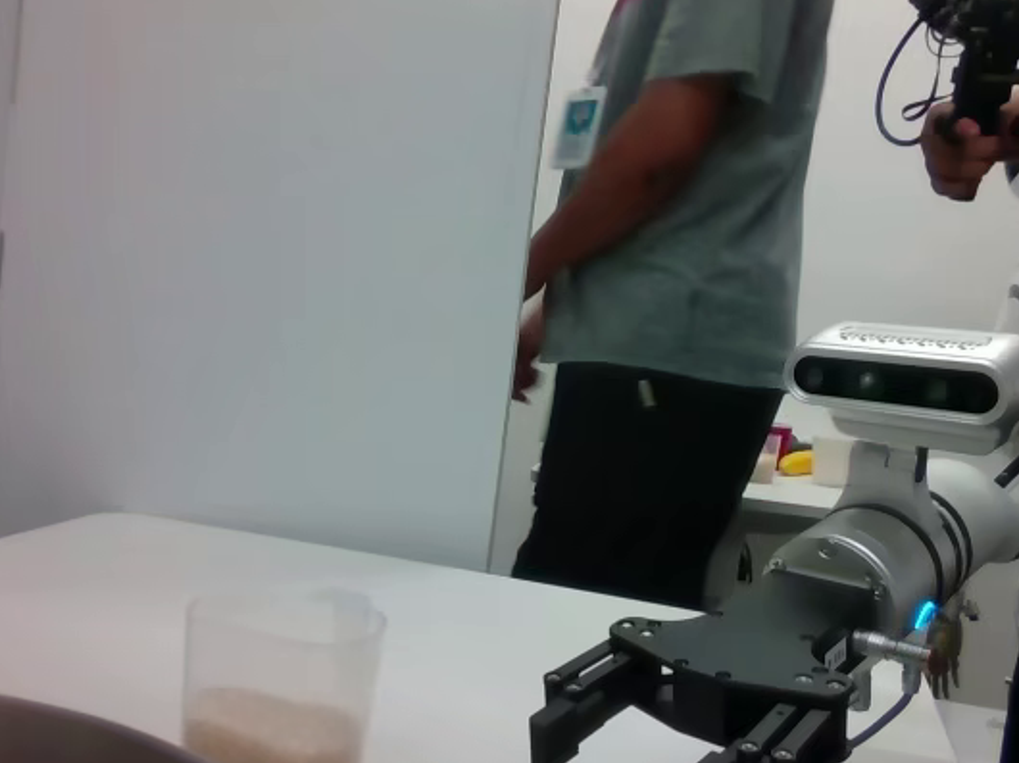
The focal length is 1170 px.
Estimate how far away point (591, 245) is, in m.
1.019
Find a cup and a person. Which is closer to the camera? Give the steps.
Cup: pixel (279, 721), depth ≈ 36.7 cm
Person: pixel (679, 260), depth ≈ 100.5 cm
Comparison: 36.7 < 100.5
Closer: cup
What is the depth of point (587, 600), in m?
0.768
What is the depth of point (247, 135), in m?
0.834
